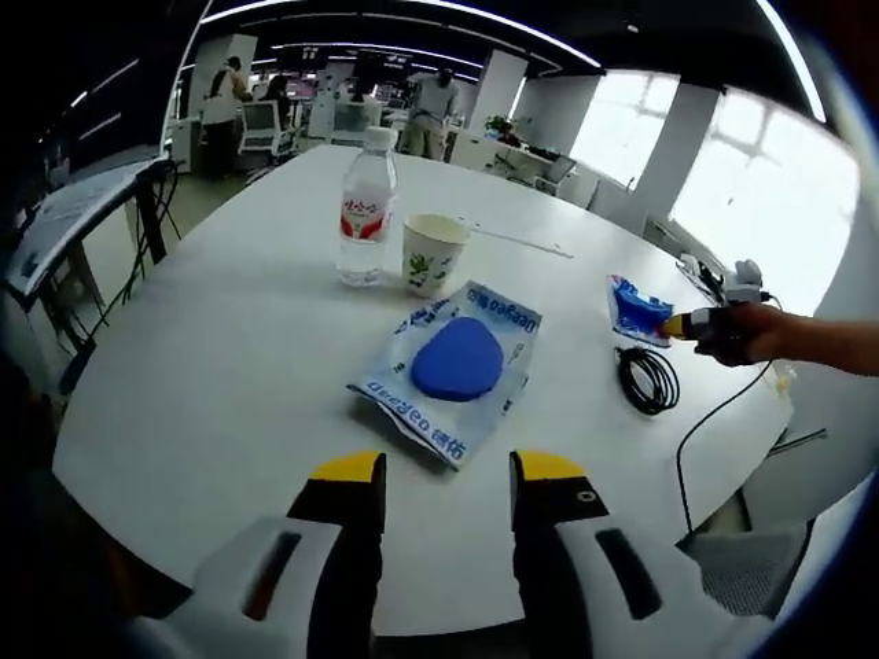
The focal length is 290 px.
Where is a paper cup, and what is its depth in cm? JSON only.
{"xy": [434, 239], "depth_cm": 28.0}
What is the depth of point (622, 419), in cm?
28.3
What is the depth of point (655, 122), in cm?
211.8
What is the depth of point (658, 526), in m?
0.184
